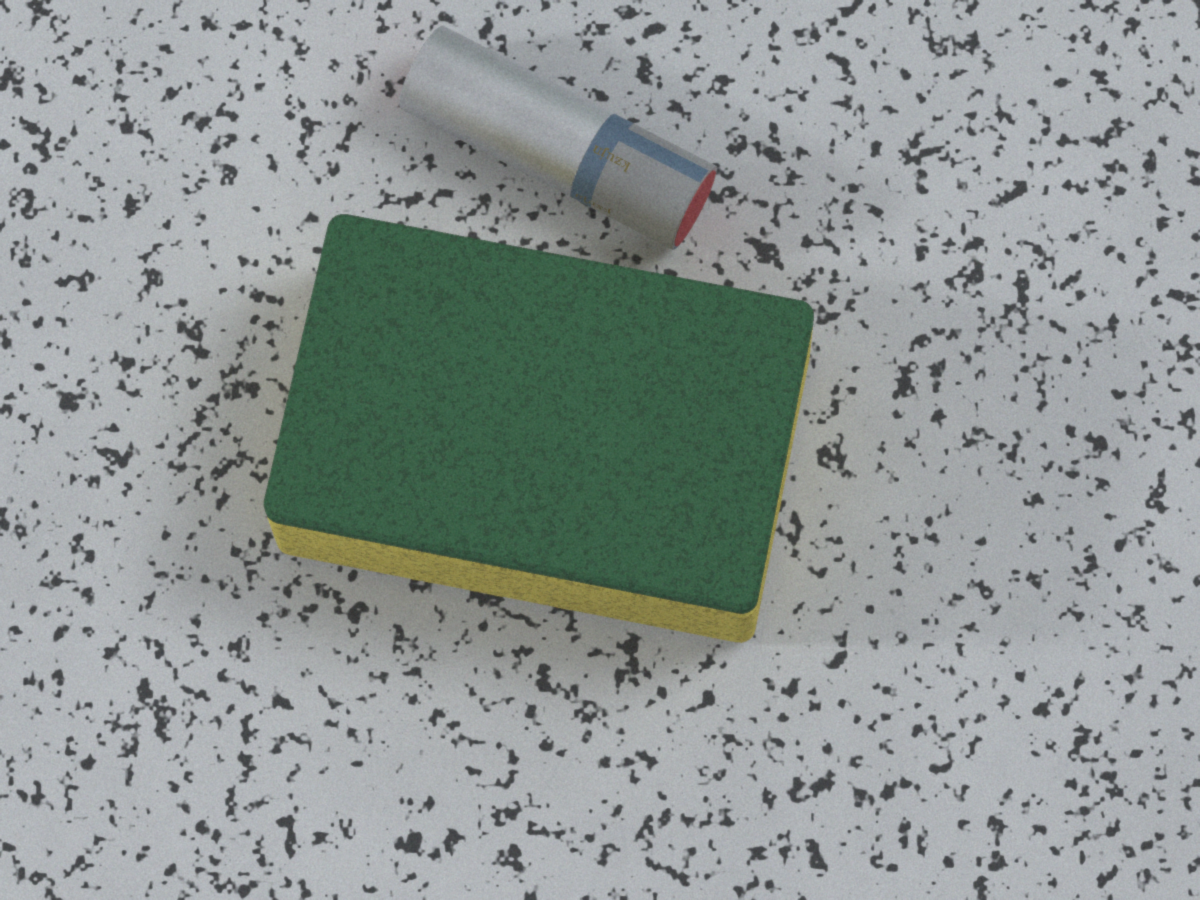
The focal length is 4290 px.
(1) Distance of the battery at 557,137 from the lens? Use cm.
Solution: The battery at 557,137 sits about 94.6 cm away.
(2) Distance of the sponge at 540,427 from the lens? Use cm.
Solution: The sponge at 540,427 sits about 91.4 cm away.
(3) Distance of pixel 547,142 from the lens? Use cm.
Solution: Pixel 547,142 sits about 94.7 cm away.
(4) Distance of pixel 195,492 from the lens? Use cm.
Solution: Pixel 195,492 sits about 94.7 cm away.
(5) Distance of pixel 72,271 from the lens? Use cm.
Solution: Pixel 72,271 sits about 96.1 cm away.
(6) Distance of pixel 381,559 from the lens? Use cm.
Solution: Pixel 381,559 sits about 92.7 cm away.
(7) What is the distance between the camera and pixel 910,526? Use cm.
Solution: Roughly 94.2 cm.
